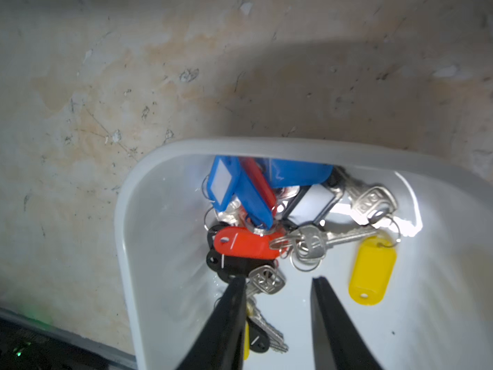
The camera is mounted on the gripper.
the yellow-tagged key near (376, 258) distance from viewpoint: 14cm
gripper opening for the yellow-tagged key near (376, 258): 2cm
